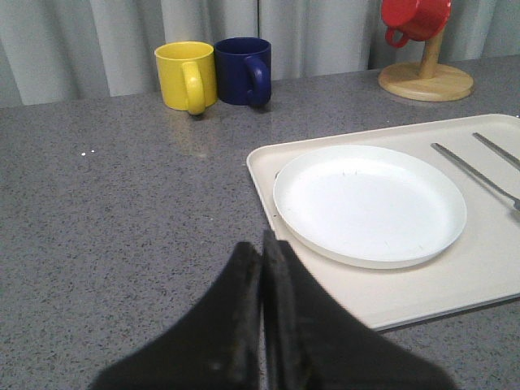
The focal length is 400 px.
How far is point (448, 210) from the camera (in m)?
0.39
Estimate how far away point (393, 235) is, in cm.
37.2
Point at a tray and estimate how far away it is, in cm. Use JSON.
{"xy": [475, 272], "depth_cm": 33.7}
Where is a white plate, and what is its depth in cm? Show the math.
Position in the image: (367, 206)
Edges: (274, 187), (463, 225)
Size in pixels = sqrt((463 - 274)^2 + (225 - 187)^2) = 193 px
Actual size ≈ 18.1 cm
Distance = focal length * actual size / size in pixels = 400 * 18.1 / 193 = 37.5 cm
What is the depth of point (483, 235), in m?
0.37
